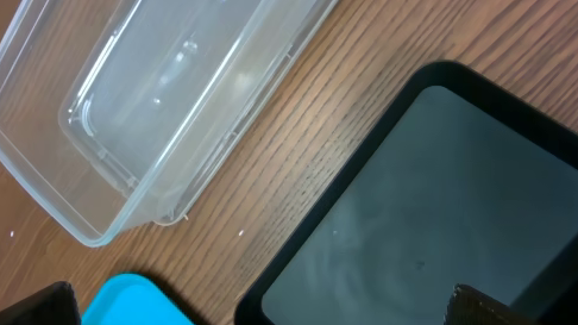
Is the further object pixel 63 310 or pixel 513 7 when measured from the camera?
pixel 513 7

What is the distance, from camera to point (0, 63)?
304mm

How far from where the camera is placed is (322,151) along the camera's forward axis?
0.336 meters

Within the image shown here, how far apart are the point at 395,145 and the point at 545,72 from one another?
116 mm

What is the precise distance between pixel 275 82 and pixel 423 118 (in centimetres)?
12.8

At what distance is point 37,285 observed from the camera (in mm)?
422

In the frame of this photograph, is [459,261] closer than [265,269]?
Yes

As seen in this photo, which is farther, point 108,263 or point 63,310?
point 108,263

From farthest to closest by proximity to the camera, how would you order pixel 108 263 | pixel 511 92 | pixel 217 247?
pixel 108 263 → pixel 217 247 → pixel 511 92

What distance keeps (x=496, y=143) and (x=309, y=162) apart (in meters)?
0.143

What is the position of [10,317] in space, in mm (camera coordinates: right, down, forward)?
(-53, 30, 69)

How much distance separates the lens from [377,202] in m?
0.320

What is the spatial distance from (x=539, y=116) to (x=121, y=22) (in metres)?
0.385

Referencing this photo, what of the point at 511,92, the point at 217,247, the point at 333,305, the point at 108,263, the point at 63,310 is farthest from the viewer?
the point at 108,263

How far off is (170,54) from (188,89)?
1.65 inches

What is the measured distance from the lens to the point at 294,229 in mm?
341

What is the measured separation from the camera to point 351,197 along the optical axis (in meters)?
0.325

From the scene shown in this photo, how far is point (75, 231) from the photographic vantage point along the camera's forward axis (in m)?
0.275

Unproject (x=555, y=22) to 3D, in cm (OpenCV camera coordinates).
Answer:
(19.2, -10.1, 29.1)

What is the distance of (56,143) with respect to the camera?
415 millimetres

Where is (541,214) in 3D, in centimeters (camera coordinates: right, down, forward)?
(18.1, 3.8, 29.0)

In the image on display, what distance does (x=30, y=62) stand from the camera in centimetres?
42.7

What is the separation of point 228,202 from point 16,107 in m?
0.296
